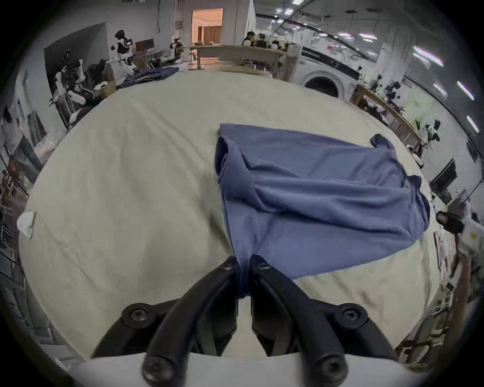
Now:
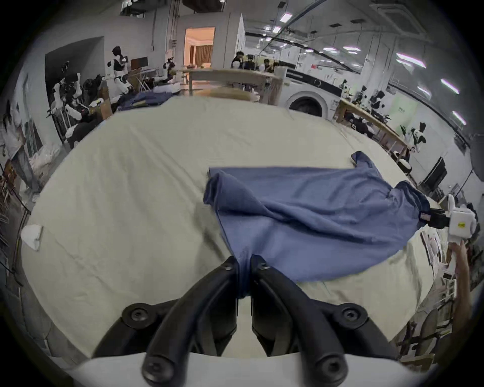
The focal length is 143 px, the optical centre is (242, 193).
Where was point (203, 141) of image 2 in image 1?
[211, 111]
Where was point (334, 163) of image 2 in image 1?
[356, 145]
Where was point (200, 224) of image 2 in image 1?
[204, 206]
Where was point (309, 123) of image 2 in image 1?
[327, 101]
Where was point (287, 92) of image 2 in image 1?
[302, 71]
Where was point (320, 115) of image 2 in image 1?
[336, 96]
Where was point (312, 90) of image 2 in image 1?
[328, 70]
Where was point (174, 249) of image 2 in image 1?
[170, 237]
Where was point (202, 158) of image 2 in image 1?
[210, 128]
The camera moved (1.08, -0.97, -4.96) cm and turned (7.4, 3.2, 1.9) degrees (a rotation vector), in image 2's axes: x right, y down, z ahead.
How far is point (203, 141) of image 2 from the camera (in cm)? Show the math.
In image 1: (211, 111)
Lens distortion: too large to triangulate
Depth by eye ≈ 36.9 cm
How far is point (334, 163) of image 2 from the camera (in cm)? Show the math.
In image 1: (356, 145)
Lens distortion: too large to triangulate
Depth by eye ≈ 41.1 cm
